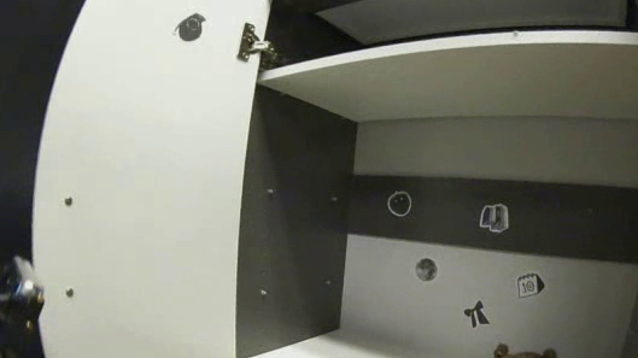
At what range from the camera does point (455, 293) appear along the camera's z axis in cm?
56.2

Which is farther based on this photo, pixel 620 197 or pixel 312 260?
pixel 312 260

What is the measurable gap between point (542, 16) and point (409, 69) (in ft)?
0.963

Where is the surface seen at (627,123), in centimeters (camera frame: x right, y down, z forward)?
(45.5, -11.5, 43.7)

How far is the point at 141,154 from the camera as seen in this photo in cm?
38.3

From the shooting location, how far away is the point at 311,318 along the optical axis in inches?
24.34

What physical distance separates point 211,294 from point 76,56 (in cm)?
35.3

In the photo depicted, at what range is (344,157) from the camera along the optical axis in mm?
691

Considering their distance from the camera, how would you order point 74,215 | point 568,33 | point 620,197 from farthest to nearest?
point 620,197 → point 74,215 → point 568,33

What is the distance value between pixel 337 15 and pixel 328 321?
2.016ft

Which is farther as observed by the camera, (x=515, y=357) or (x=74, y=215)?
(x=515, y=357)

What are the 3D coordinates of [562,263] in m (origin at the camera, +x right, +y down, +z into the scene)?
(0.358, 0.131, 0.469)

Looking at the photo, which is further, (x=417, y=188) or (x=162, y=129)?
(x=417, y=188)

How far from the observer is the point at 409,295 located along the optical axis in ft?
2.001

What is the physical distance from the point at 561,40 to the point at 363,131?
46.1 cm

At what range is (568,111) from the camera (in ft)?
1.519

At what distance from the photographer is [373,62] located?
41.1 cm

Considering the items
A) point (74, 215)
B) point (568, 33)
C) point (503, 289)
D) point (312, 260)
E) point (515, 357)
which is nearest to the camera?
point (568, 33)

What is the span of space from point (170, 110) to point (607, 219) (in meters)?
0.601

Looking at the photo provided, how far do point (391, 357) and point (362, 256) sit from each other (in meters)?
0.216

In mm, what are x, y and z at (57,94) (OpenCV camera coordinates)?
(-255, -102, 306)

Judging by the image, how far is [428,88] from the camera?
0.479 metres

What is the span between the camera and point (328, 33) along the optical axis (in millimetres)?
629
